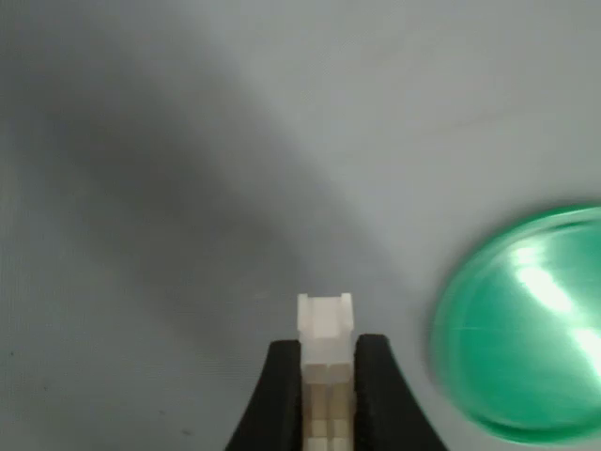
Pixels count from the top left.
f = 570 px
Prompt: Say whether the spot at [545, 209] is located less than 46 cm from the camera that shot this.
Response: yes

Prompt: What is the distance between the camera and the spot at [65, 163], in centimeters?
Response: around 18.3 cm

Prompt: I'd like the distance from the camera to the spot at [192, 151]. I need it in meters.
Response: around 0.184 m

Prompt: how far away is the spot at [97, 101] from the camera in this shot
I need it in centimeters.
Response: around 17.8 cm

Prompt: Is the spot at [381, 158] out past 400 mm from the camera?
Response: no

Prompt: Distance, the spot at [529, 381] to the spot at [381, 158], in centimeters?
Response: around 10.1 cm

